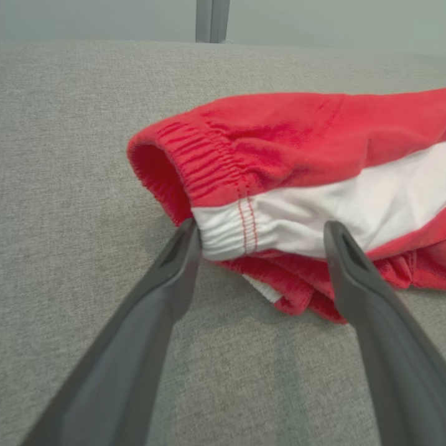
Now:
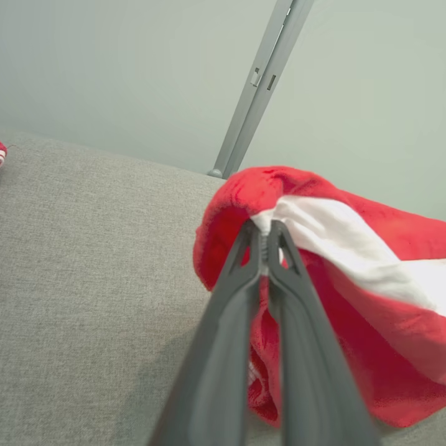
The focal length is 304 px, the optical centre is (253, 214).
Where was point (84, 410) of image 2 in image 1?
[50, 360]
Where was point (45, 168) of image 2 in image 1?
out of view
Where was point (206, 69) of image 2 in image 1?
out of view
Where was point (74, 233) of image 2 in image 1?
[0, 144]
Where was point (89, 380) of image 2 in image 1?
[50, 322]
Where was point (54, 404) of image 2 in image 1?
[7, 361]
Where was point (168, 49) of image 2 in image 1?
out of view
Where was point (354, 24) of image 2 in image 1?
out of view
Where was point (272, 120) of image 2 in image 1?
out of view
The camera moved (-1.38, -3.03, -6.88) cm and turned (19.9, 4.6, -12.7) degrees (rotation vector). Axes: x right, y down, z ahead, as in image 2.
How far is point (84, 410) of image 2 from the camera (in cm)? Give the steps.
Same point in image 1: (50, 360)
Lens distortion: too large to triangulate
Estimated depth ≈ 15.4 cm
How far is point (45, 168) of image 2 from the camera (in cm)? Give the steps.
Same point in image 1: out of view, so can't triangulate
Estimated depth ≈ 28.9 cm
